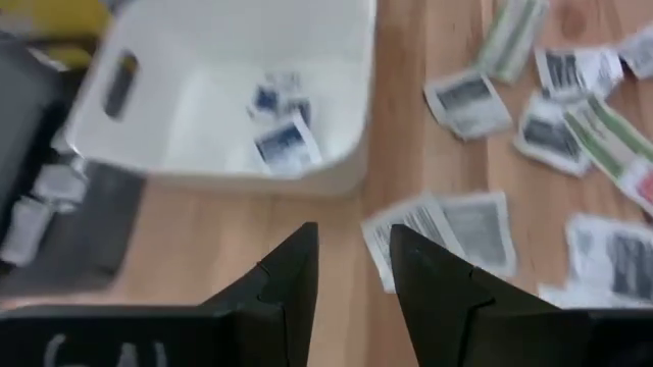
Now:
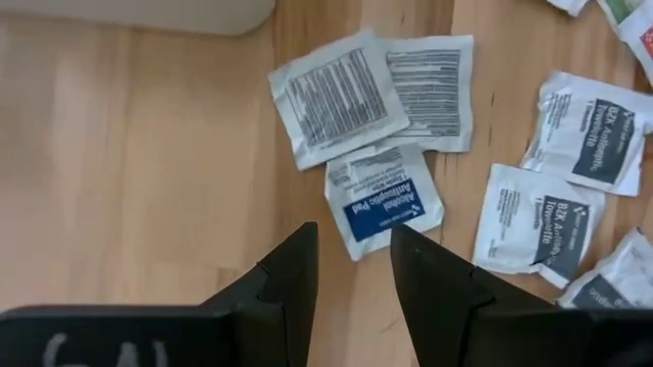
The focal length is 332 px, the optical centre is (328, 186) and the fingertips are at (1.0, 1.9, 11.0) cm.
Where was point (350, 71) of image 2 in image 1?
[418, 219]
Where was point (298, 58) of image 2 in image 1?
[381, 211]
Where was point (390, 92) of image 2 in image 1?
[448, 232]
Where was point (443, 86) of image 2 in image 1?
[487, 227]
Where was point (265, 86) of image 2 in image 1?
[358, 231]
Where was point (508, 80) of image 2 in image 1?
[538, 222]
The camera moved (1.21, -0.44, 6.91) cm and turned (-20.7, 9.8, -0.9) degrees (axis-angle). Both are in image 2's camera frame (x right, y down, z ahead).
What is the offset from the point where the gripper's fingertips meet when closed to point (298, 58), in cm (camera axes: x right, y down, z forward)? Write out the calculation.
In image 1: (381, 211)
Lens distortion: small
Without the rotation = (381, 211) rotated by (20.7, -9.8, 0.9) degrees = (325, 89)
Shift in y = 89 - 58 = 31 px
Pixels from centre = 89 - 186 = -97 px
Depth = (focal length × move down - pixels from centre × move ahead) / shift = (332 × (-0.44) - (-97) × 6.91) / 31 = (-146.08 - (-670.27)) / 31 = 524.19 / 31 = 16.9 cm
Right of the camera = (x - centre x) × depth / focal length = (298 - 328) × 16.9 / 332 = -1.5 cm
Down from the camera = (y - centre y) × depth / focal length = (58 - 186) × 16.9 / 332 = -6.5 cm
From the fingertips = (right, down, depth) - fingertips = (-1.5, -6.5, 16.9) - (1.0, 1.9, 11.0) = (-2.5, -8.4, 5.9) cm
Would the fingertips close on that exact spot? no
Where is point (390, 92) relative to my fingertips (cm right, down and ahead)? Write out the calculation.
In image 1: (448, 232)
Lens distortion: small, but there's too little parallax to triangulate reliably
Estimated depth ≈ 15.4 cm
Right of the camera = (x - centre x) × depth / focal length = (390 - 328) × 15.4 / 332 = 2.9 cm
Down from the camera = (y - centre y) × depth / focal length = (92 - 186) × 15.4 / 332 = -4.4 cm
From the fingertips = (right, down, depth) - fingertips = (2.9, -4.4, 15.4) - (1.0, 1.9, 11.0) = (1.9, -6.3, 4.4) cm
Would the fingertips close on that exact spot? no
